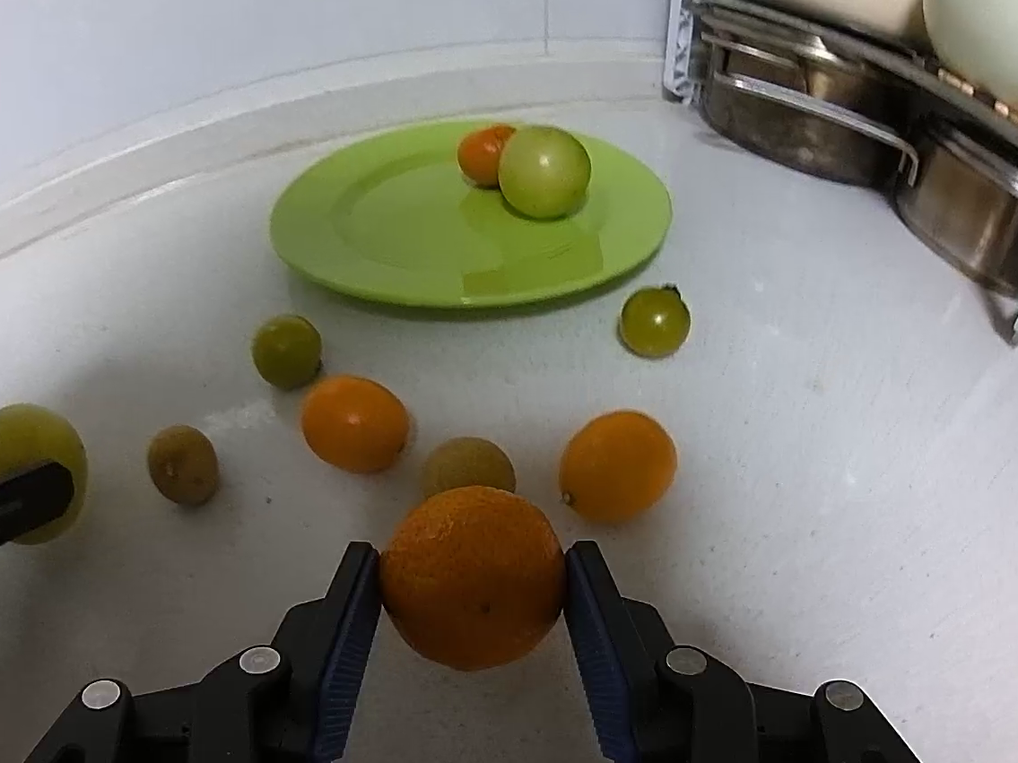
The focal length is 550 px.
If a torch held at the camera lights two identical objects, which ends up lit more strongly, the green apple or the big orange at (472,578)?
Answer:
The big orange
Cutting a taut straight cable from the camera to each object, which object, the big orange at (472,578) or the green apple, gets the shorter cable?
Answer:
The big orange
